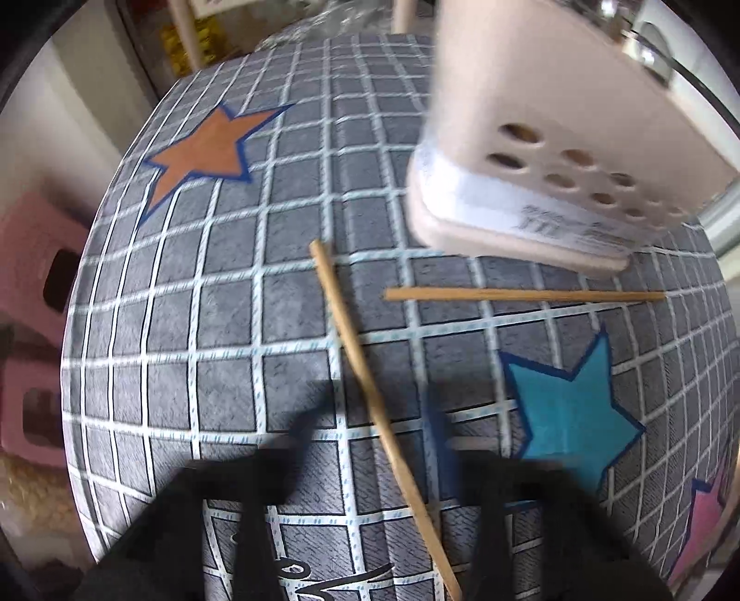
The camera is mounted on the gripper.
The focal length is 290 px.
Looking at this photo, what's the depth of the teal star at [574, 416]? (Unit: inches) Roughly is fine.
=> About 5 inches.
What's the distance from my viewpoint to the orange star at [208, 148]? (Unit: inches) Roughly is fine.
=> Approximately 7 inches.
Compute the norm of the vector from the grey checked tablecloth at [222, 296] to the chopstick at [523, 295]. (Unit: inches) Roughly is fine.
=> It's about 7 inches.
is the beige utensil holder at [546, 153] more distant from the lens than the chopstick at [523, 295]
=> No
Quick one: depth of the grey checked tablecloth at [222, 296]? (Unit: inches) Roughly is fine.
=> I'd say 6 inches.
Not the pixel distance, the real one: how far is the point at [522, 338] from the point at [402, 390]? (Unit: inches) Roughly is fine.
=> It comes to 3 inches.
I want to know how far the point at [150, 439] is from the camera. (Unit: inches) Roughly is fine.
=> I'd say 5 inches.
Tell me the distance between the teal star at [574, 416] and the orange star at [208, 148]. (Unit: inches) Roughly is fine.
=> Roughly 13 inches in a straight line.
